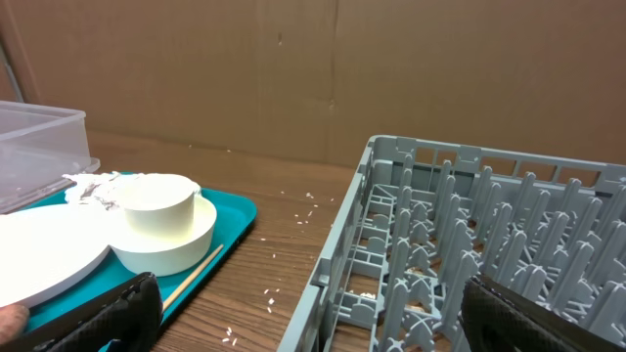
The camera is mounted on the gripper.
1. If the left half of the photo were blacked out, could you still see the part of the white plate @ (53, 243)?
no
2. To blur out the part of the white plate @ (53, 243) for privacy, which half of the image should I blur, right or left?
left
3. If this photo were printed as a transparency, would the white dish @ (161, 254) appear on the right or left when viewed face-down?
right
4. Is the left half of the image free of the white dish @ (161, 254)?
no
